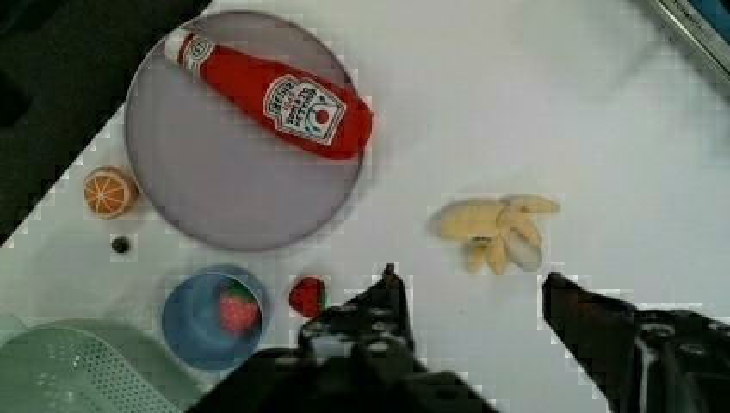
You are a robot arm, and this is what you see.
Which is nearer to the camera, would you say: the surface at (105,64) or the bowl at pixel (197,324)?
Answer:
The bowl at pixel (197,324)
What distance separates the surface at (462,123) from the camera?
Answer:
58.6 centimetres
Taking depth into account, what's the distance between the bowl at pixel (197,324) and the surface at (309,241)?
Answer:
14.4 centimetres
Can you tell how far the surface at (257,42) is from the camera?
Answer:
55.6 centimetres
Can you estimate how far the surface at (617,369) is from the surface at (105,64)?
Answer:
148.9 centimetres
Along the viewing direction, how far away is the surface at (6,215)?
Answer:
134.5 centimetres
Estimate the camera's range to the surface at (617,369).
Answer:
13.6 centimetres
So how far away from us is the surface at (205,367) in this picture?
Answer:
54.1 centimetres
